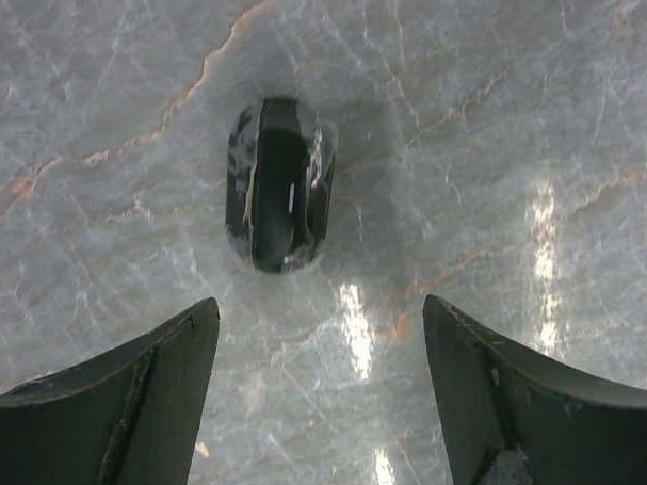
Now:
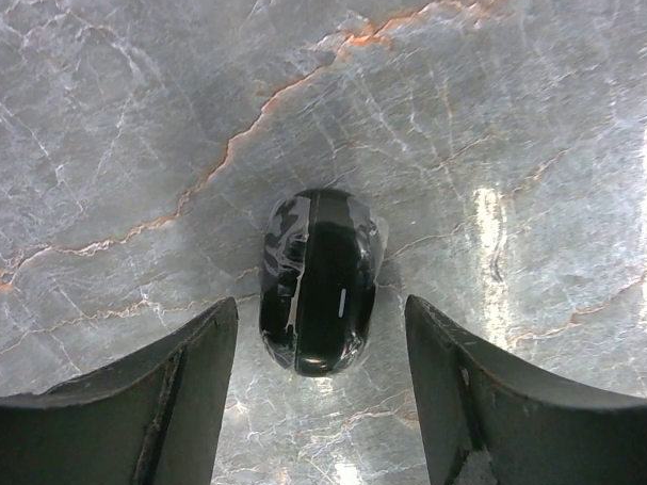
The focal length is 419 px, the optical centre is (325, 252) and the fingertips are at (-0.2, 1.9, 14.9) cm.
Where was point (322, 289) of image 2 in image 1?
[273, 184]
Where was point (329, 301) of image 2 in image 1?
[281, 195]
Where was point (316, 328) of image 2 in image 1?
[270, 222]
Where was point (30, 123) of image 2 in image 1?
[44, 45]
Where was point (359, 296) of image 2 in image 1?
[307, 193]
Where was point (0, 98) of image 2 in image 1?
[21, 24]
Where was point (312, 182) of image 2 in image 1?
[276, 96]
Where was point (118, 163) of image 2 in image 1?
[114, 81]
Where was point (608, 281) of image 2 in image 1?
[564, 199]
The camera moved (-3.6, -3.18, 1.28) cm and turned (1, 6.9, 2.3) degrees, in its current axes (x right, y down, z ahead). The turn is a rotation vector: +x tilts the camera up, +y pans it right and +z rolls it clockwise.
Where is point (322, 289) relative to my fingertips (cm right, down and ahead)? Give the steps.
Same point in image 1: (273, 184)
Lens distortion: small
Without the rotation = (273, 184) rotated by (-1, -6.9, -2.3) degrees = (218, 193)
Disparity in x = 218 - 322 = -104 px
Pixels from centre = 218 - 325 = -107 px
Depth = (focal length * move right - pixels from centre * move ahead) / disparity = (419 * (-3.6) - (-107) * 1.28) / (-104) = (-1508.4 - (-136.96)) / (-104) = -1371.44 / (-104) = 13.2 cm
Right of the camera = (x - centre x) * depth / focal length = (322 - 325) * 13.2 / 419 = -0.1 cm
Down from the camera = (y - centre y) * depth / focal length = (289 - 252) * 13.2 / 419 = 1.2 cm
Offset = (right, down, depth) - fingertips = (-0.1, 1.2, 13.2) - (-0.2, 1.9, 14.9) = (0.1, -0.7, -1.7) cm
Between the fingers? maybe
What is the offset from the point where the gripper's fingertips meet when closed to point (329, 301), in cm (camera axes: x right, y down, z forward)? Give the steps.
Same point in image 1: (281, 195)
Lens distortion: small
Without the rotation = (281, 195) rotated by (-1, -6.9, -2.3) degrees = (227, 204)
Disparity in x = 227 - 329 = -102 px
Pixels from centre = 227 - 325 = -98 px
Depth = (focal length * move right - pixels from centre * move ahead) / disparity = (419 * (-3.6) - (-98) * 1.28) / (-102) = (-1508.4 - (-125.44)) / (-102) = -1382.96 / (-102) = 13.6 cm
Right of the camera = (x - centre x) * depth / focal length = (329 - 325) * 13.6 / 419 = 0.1 cm
Down from the camera = (y - centre y) * depth / focal length = (301 - 252) * 13.6 / 419 = 1.6 cm
Offset = (right, down, depth) - fingertips = (0.1, 1.6, 13.6) - (-0.2, 1.9, 14.9) = (0.3, -0.3, -1.3) cm
Between the fingers? maybe
